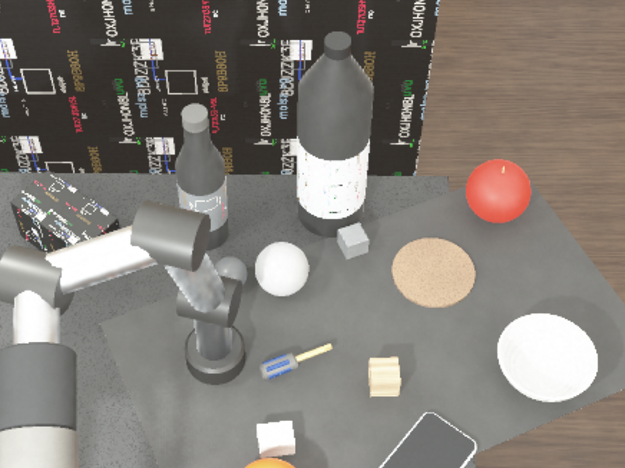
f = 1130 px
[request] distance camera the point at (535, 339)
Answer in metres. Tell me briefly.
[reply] About 1.37m.
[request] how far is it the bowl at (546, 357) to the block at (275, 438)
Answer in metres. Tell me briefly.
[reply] Roughly 0.34m in a straight line.
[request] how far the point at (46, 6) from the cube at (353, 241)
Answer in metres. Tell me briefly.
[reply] It comes to 0.66m.
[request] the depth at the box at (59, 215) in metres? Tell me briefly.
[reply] 1.39m or so.
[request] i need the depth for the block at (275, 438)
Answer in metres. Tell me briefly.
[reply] 1.27m.
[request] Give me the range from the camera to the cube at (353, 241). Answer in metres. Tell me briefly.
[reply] Maybe 1.43m.
